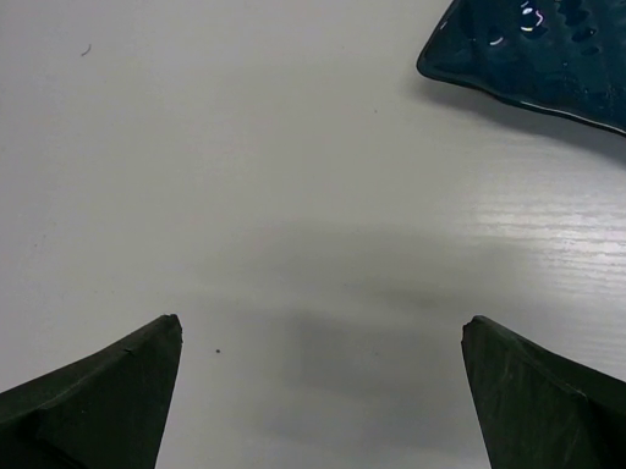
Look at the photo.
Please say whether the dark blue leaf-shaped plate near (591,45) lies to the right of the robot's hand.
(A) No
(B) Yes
(B) Yes
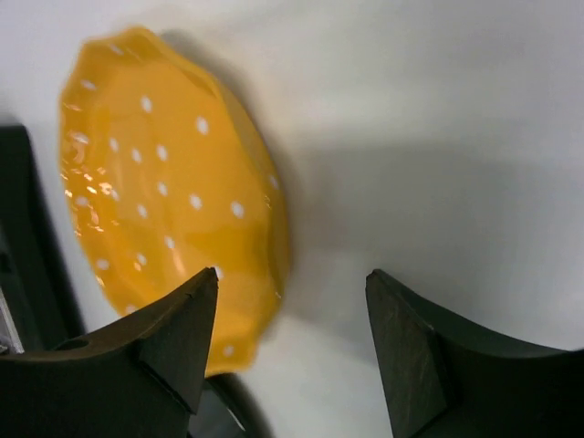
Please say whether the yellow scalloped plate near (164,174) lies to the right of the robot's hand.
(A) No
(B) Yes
(A) No
